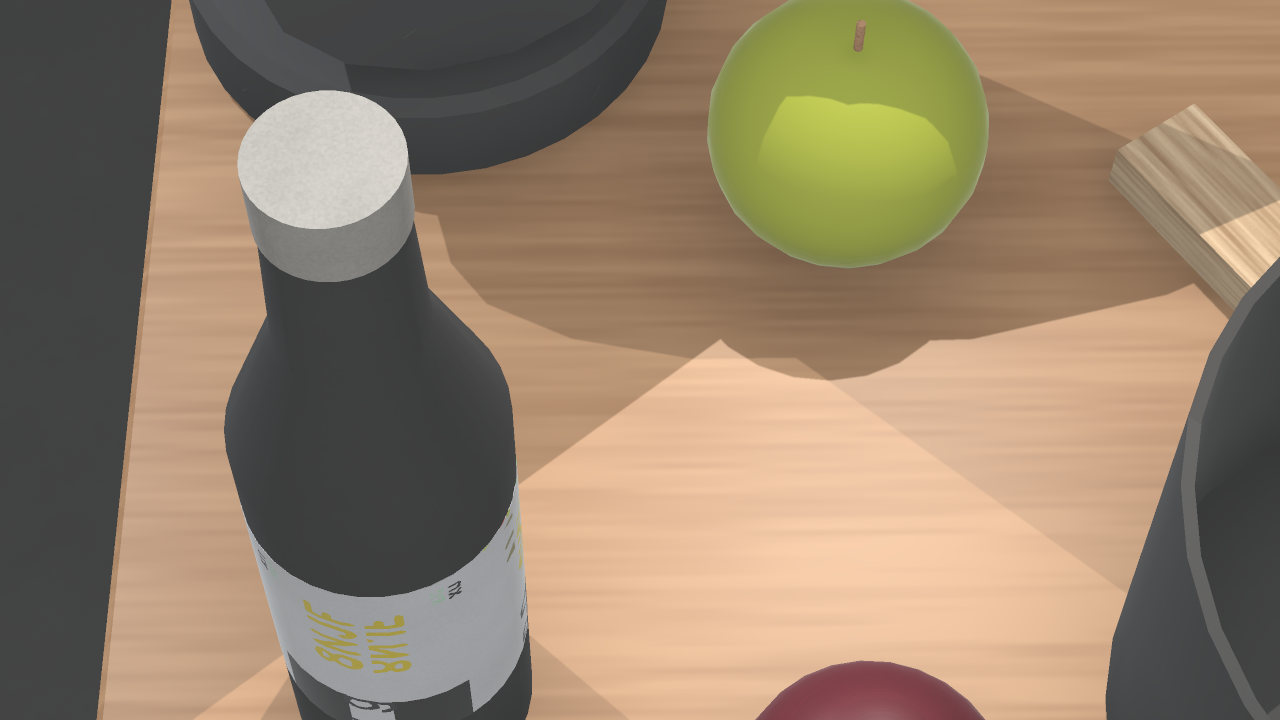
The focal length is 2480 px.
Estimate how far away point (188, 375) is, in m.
0.682
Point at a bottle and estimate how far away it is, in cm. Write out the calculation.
Pixel: (372, 438)
Edges: (225, 419), (510, 398)
Span in pixels = sqrt((510 - 225)**2 + (419 - 398)**2) = 286 px
Physical span ~ 5.8 cm
Distance from the camera = focal length * physical span / span in pixels = 2480 * 5.8 / 286 = 50.3 cm
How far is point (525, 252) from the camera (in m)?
0.704
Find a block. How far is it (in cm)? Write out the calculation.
Pixel: (1203, 200)
Edges: (1166, 239), (1250, 159)
Span in pixels = sqrt((1250 - 1166)**2 + (239 - 159)**2) = 116 px
Physical span ~ 3.3 cm
Distance from the camera = focal length * physical span / span in pixels = 2480 * 3.3 / 116 = 70.6 cm
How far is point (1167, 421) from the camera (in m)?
0.677
